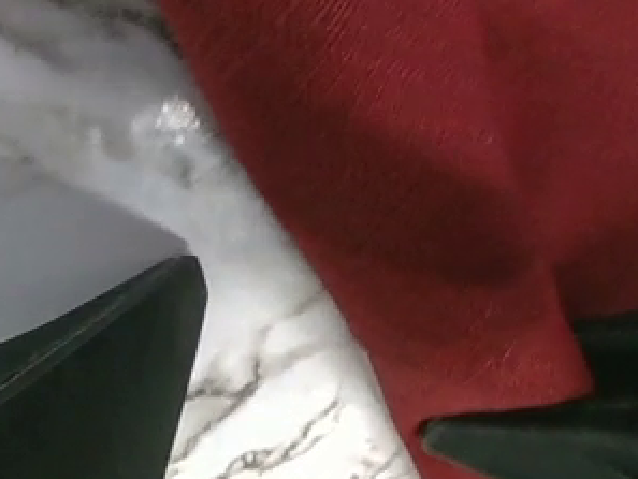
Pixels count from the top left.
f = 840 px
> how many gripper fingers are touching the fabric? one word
One
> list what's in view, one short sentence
A red cloth on a white marble-patterned surface, with dark gripper fingers at the edges.
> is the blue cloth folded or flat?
The cloth is red, not blue.
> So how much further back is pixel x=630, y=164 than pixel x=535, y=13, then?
It's 1.5 inches farther away.
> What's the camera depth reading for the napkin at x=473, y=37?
Estimated at 5.8 inches.
